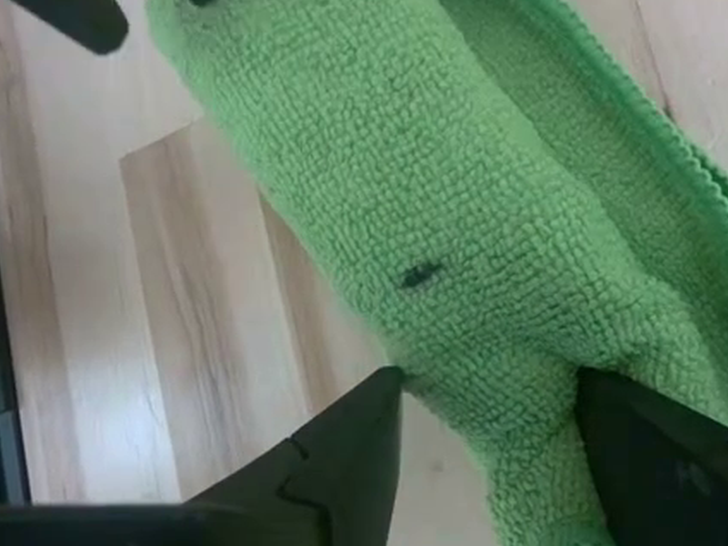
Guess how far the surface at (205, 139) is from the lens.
16.6cm
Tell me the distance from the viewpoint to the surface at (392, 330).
10.8cm
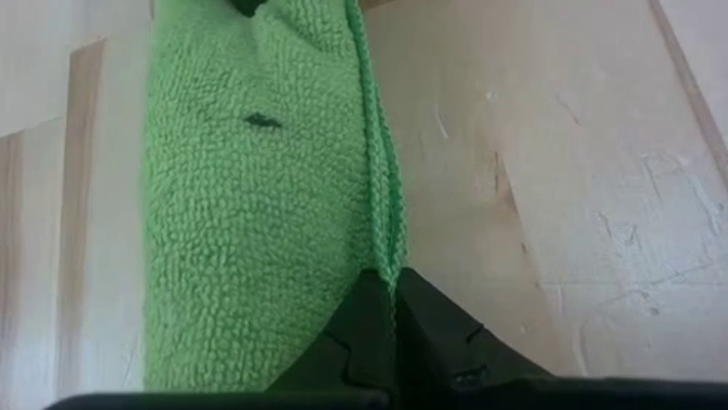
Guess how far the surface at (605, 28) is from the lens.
12.1cm
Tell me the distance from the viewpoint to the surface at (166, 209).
11.3cm
